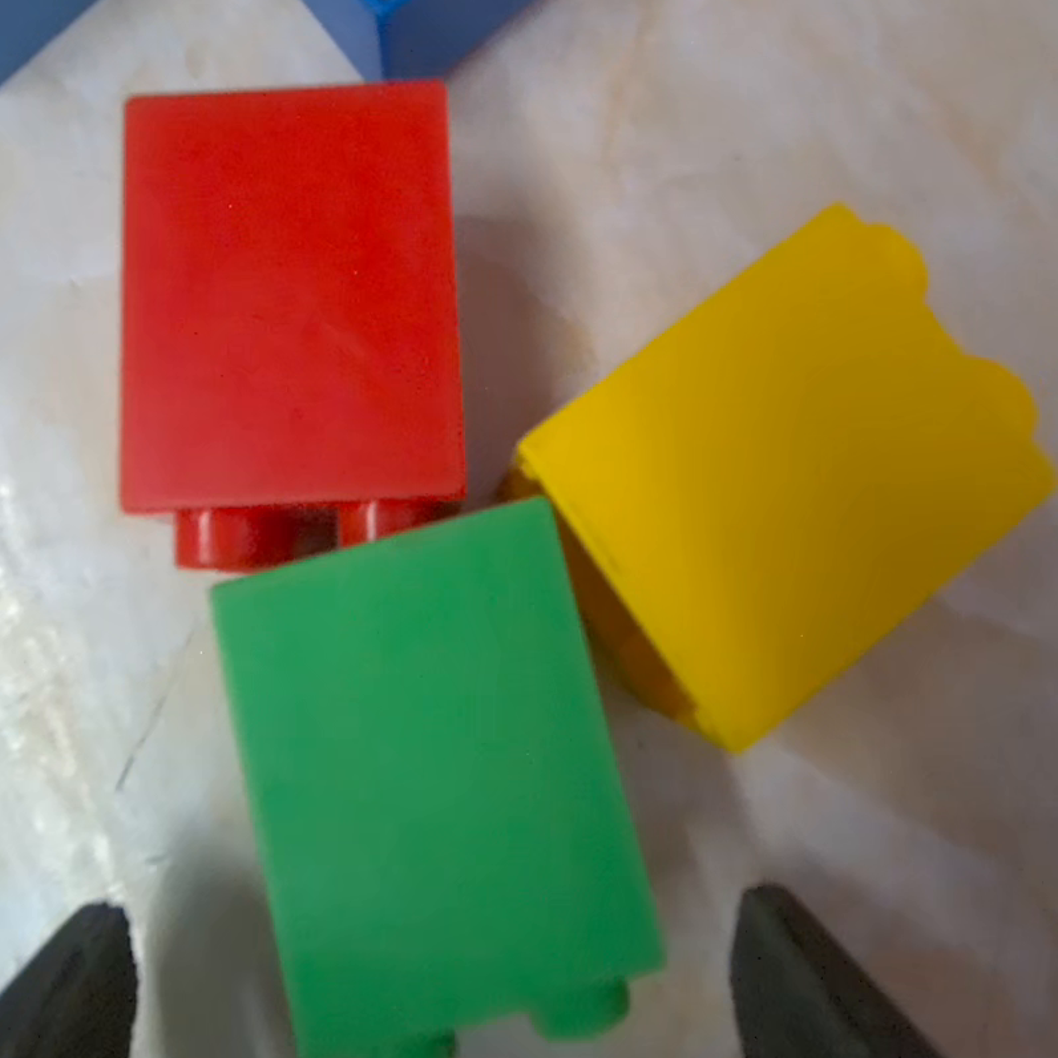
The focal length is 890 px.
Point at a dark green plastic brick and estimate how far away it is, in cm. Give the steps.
Location: (443, 823)
Edges: (260, 848), (611, 757)
Size in the image = √((611 - 260)² + (848 - 757)²) = 363 px
Real size ≈ 3.1 cm
Distance = focal length × real size / size in the image = 890 × 3.1 / 363 = 7.6 cm
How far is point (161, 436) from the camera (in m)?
0.082
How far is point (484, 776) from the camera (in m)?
0.077
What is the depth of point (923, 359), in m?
0.082
